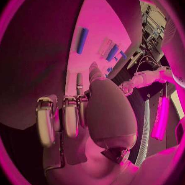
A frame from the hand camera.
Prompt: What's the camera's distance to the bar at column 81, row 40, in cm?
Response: Roughly 9.7 cm.

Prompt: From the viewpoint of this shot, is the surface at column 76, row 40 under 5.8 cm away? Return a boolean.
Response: False

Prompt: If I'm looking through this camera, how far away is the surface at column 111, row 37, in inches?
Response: Looks like 6.0 in.

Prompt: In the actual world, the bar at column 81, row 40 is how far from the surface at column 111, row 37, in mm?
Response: It's about 125 mm.

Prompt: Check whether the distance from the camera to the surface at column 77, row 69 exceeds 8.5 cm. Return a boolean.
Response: True

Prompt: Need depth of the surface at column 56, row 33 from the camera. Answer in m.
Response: Looks like 0.067 m.

